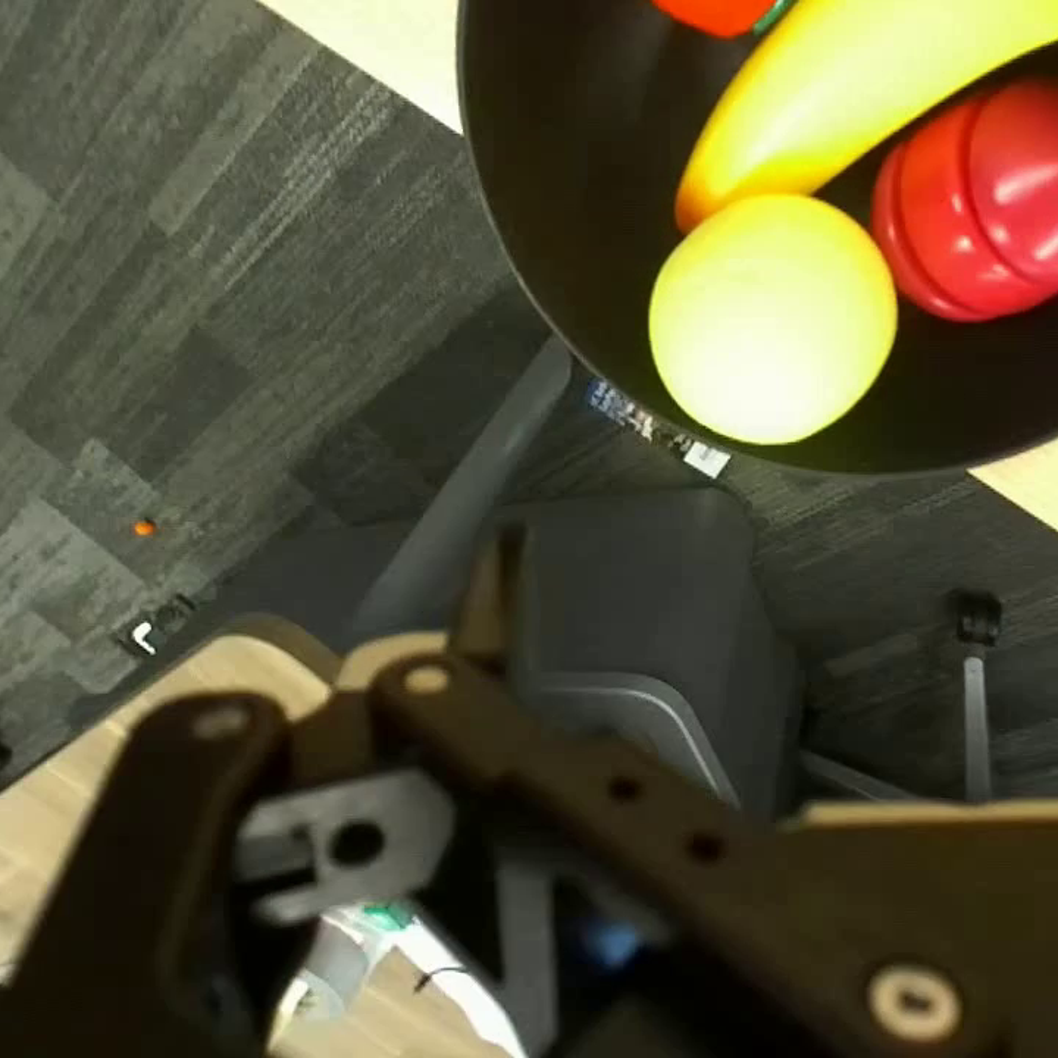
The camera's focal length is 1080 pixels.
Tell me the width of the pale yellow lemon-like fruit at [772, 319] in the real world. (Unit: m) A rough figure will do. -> That'd be about 0.06 m.
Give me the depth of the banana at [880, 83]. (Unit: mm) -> Looks like 244 mm.
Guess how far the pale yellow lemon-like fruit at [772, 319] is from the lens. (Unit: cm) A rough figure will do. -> Depth: 26 cm.
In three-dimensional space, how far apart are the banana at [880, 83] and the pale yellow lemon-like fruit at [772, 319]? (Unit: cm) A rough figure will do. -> Roughly 6 cm.
